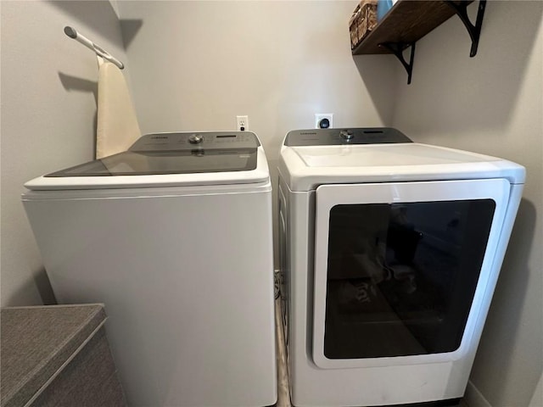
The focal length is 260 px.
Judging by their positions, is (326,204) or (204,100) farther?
(204,100)

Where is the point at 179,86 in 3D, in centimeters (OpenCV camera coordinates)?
(-58, -73, 165)

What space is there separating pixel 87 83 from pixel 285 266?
4.13 ft

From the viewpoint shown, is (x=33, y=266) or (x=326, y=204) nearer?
(x=326, y=204)

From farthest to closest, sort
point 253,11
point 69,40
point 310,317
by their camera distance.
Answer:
point 253,11 → point 69,40 → point 310,317

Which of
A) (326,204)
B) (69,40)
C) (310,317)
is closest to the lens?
(326,204)

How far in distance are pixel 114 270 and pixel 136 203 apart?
236 millimetres

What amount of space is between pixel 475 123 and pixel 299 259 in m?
0.90

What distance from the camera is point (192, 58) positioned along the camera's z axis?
1607 millimetres

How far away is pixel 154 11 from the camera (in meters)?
1.53

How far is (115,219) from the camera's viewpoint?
76 centimetres

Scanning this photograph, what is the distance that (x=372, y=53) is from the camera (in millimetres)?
1641

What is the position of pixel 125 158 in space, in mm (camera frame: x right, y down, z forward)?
(-618, -193, 1121)

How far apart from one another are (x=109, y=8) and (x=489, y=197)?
1.98m

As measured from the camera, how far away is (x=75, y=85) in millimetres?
1160

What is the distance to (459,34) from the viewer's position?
112 centimetres

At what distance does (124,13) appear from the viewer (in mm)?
1538

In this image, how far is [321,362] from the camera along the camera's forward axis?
37.5 inches

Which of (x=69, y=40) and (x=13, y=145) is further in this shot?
(x=69, y=40)

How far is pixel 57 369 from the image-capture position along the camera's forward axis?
1.96ft

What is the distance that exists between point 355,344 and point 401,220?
0.49 meters

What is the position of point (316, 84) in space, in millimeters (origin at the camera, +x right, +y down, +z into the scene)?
(284, -759, 1681)

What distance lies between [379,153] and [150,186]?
2.80 ft
